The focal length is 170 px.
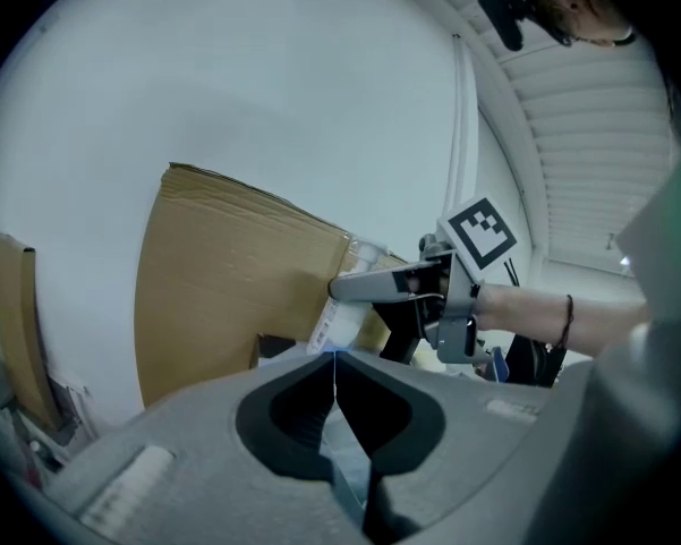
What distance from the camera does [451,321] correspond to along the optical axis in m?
0.132

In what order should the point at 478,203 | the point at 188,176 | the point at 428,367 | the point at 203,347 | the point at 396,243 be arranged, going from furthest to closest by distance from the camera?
1. the point at 396,243
2. the point at 428,367
3. the point at 203,347
4. the point at 188,176
5. the point at 478,203

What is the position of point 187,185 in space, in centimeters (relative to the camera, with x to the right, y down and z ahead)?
(-20.6, -11.7, 16.8)

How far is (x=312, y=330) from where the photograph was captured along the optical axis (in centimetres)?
28.5

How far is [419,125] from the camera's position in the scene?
1.183ft

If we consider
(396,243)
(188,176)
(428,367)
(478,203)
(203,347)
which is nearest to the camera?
(478,203)

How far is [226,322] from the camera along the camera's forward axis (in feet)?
0.738

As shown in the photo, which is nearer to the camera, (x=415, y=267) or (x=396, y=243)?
(x=415, y=267)

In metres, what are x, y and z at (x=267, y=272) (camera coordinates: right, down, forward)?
(-0.107, 0.000, 0.240)

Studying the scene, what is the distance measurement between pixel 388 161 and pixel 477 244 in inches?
12.16

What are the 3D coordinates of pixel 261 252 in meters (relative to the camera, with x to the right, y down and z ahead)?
(-0.114, -0.029, 0.231)

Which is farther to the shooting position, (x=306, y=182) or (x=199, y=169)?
(x=306, y=182)

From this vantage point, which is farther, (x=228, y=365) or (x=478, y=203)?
(x=228, y=365)

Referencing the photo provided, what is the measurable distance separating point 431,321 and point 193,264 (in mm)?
301

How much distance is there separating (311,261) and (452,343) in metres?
0.214

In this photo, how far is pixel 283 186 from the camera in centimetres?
25.2

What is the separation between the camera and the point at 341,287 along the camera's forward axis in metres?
0.162

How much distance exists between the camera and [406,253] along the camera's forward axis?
39.3cm

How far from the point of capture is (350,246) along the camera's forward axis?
290 millimetres

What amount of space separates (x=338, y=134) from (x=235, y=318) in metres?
0.374

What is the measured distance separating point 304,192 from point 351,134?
0.166 meters

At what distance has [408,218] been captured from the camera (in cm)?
38.1

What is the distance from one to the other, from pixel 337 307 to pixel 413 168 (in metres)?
0.400
